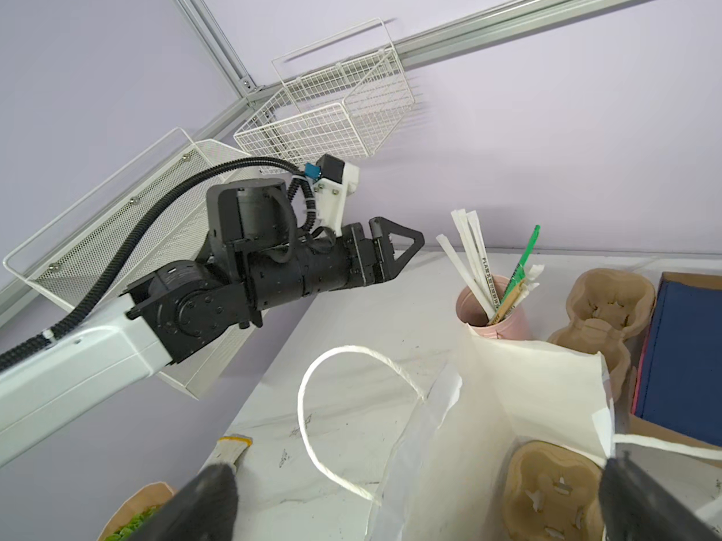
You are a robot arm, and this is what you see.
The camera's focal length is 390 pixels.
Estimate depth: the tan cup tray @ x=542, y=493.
Approximately 435 mm.
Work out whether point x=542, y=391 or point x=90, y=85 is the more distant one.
Probably point x=90, y=85.
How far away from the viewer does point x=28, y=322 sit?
Approximately 631 mm.
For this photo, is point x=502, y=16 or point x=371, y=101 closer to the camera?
Point x=502, y=16 is in front.
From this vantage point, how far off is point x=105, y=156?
685 mm, roughly.
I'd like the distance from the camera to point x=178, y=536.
About 82 mm.
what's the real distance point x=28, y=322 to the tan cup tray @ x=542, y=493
They're about 732 mm apart.
